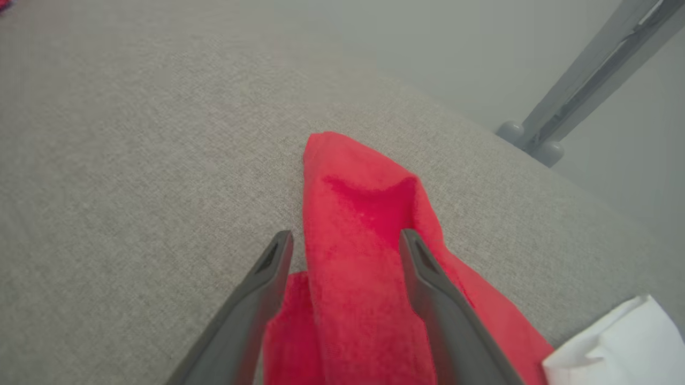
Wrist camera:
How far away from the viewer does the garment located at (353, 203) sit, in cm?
Somewhere near 13.1 cm.
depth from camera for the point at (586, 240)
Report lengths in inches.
The camera is 7.1 in from the point at (586, 240).
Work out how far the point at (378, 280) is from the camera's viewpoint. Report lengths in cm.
11.7 cm.
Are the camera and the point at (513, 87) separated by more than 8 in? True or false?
true
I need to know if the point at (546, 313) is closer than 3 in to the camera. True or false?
false
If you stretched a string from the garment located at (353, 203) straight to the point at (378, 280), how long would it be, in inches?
They're about 1.5 in apart.
